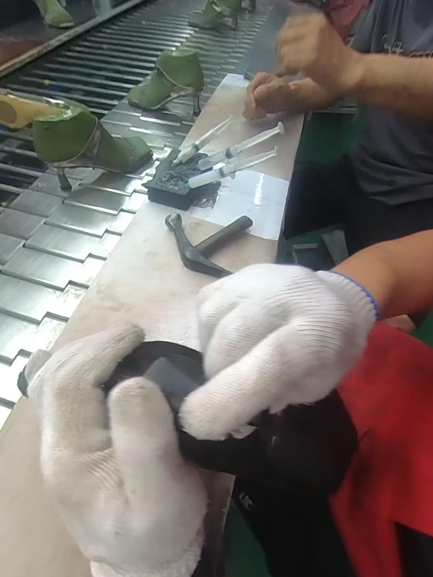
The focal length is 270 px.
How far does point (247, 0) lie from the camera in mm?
1575

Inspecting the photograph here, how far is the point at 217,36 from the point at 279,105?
938mm

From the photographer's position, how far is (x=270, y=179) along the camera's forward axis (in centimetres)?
54.7

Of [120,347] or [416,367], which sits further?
[416,367]

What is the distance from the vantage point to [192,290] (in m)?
0.387

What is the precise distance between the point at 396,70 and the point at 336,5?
189.2 centimetres

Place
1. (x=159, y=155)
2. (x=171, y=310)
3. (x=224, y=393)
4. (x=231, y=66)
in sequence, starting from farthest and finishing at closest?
1. (x=231, y=66)
2. (x=159, y=155)
3. (x=171, y=310)
4. (x=224, y=393)

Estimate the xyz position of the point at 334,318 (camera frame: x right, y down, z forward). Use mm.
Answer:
(60, 15, 139)

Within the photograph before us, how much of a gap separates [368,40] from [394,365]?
2.834 ft

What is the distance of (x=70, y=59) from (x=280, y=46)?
1041mm

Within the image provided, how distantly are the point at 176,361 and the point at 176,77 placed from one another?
0.869m

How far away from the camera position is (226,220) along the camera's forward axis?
47.1cm

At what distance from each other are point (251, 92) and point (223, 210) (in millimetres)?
311

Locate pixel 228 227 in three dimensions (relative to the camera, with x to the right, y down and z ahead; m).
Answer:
(0.018, -0.098, 0.435)

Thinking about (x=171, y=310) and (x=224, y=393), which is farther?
(x=171, y=310)

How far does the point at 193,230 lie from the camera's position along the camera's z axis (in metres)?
0.458

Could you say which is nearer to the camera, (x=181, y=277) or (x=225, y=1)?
(x=181, y=277)

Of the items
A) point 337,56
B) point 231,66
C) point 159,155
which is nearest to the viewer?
point 337,56

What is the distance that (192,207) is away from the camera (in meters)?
0.482

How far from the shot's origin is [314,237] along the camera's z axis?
4.191 feet

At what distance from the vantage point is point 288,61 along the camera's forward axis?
1.444ft

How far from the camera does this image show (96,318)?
0.357 metres

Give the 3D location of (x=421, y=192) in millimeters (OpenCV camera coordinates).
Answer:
(530, -248, 717)
